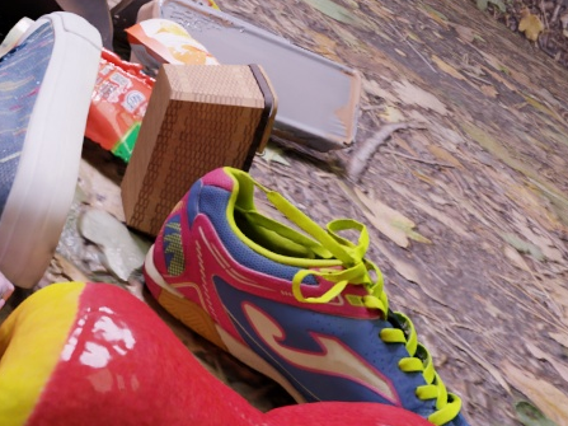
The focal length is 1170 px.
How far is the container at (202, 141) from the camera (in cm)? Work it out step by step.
Edge pixels: (209, 65), (152, 237)
Actual span ≈ 10.7 cm
Span in pixels = √((209 − 152)² + (237 − 65)²) = 181 px
Depth = focal length × actual span / span in pixels = 1170 × 10.7 / 181 = 69.2 cm
